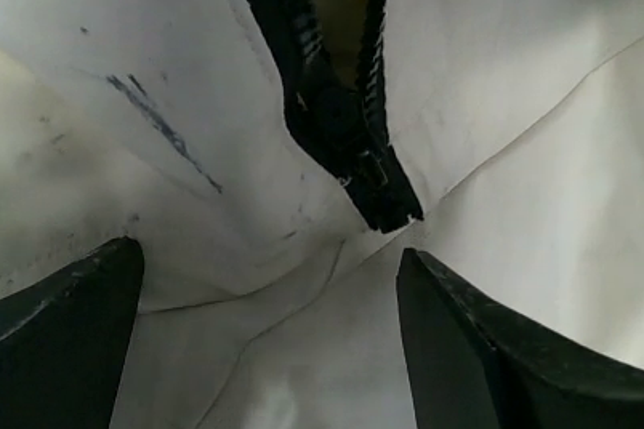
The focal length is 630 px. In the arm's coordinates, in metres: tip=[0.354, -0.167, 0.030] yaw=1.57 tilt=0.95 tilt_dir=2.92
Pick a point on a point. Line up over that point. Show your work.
Point: pixel (380, 194)
Spot straight below the gripper: (260, 260)
Offset right in the image ≈ 0.026 m
Offset up in the image ≈ 0.016 m
Image right, in the arm's axes = (cos(yaw), sin(yaw)) = (cos(1.57), sin(1.57)) = (0.001, 1.000)
Image up, in the arm's axes = (-sin(yaw), cos(yaw)) = (-1.000, 0.001)
Move = offset right · image right + offset up · image up = 0.026 · (0.001, 1.000) + 0.016 · (-1.000, 0.001) = (-0.016, 0.026) m
Goal = tip + move = (0.354, -0.167) + (-0.016, 0.026) = (0.338, -0.141) m
Length of the move = √((-0.016)² + 0.026²) = 0.031 m
Lined up before the move (within 0.02 m)? 0.031 ≥ 0.02, so no
